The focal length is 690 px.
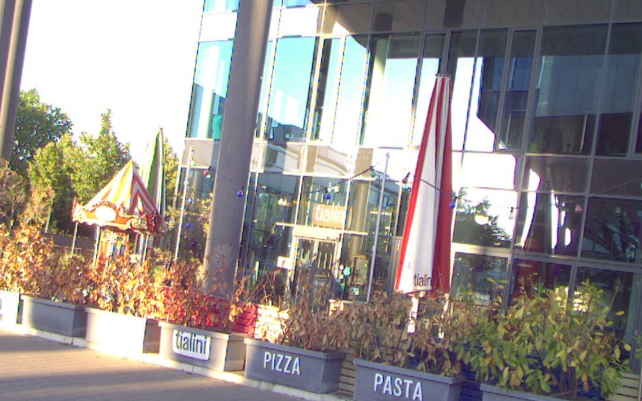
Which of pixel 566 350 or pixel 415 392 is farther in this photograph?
pixel 415 392

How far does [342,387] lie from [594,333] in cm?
272

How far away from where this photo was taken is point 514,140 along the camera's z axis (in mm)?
15230

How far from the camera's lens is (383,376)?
6.69 m

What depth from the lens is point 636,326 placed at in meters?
13.5

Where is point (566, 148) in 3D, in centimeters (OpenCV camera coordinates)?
(511, -101, 1477)

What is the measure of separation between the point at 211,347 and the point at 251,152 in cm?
504

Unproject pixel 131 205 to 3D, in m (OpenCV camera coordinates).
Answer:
(-3.23, 0.09, 11.56)

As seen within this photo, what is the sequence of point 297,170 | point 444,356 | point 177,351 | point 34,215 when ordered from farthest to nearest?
1. point 297,170
2. point 34,215
3. point 177,351
4. point 444,356

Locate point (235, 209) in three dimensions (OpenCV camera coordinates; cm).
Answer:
(-150, 16, 1187)

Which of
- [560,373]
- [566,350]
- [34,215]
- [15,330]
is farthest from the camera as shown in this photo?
[34,215]

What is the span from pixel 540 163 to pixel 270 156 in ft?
22.2

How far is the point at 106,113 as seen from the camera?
31.5 m

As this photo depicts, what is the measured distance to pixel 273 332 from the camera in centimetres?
789

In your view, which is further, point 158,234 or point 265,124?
point 265,124

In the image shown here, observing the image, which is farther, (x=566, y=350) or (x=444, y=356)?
(x=444, y=356)

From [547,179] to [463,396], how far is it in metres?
8.86

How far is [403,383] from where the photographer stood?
658 cm

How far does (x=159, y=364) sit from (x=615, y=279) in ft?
32.2

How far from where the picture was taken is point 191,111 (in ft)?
64.6

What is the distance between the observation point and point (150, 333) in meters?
8.18

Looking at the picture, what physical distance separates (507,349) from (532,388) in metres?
0.41

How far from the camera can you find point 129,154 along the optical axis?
3162 cm
